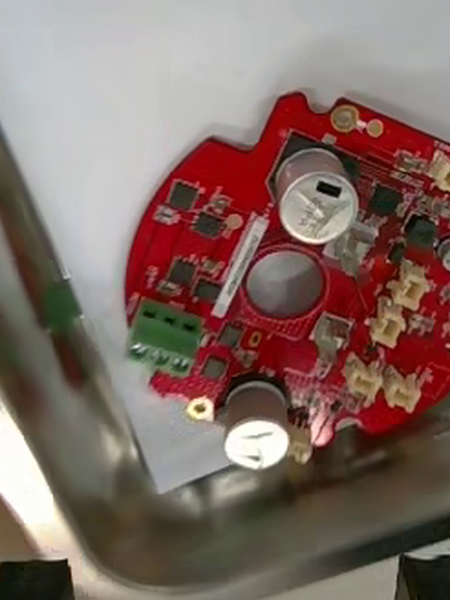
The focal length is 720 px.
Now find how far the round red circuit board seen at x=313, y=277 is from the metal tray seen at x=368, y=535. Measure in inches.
2.8
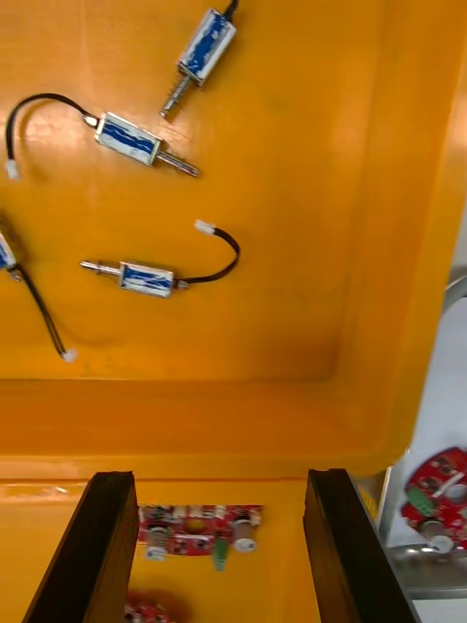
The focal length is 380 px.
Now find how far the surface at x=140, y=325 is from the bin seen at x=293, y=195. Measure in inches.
4.7
